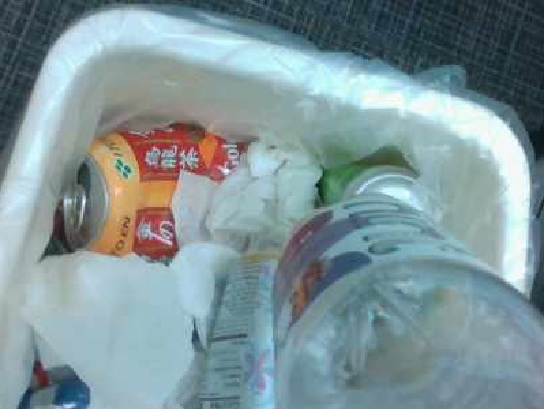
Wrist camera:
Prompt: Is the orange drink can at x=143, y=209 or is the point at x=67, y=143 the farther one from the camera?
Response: The orange drink can at x=143, y=209

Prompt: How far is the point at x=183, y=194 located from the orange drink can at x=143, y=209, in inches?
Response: 1.1 in

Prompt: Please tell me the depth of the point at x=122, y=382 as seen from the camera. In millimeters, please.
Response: 371 mm

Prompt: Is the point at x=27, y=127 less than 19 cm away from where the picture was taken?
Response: No

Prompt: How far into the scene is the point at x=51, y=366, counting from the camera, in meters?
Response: 0.398 m

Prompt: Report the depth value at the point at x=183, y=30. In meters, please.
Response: 0.326 m

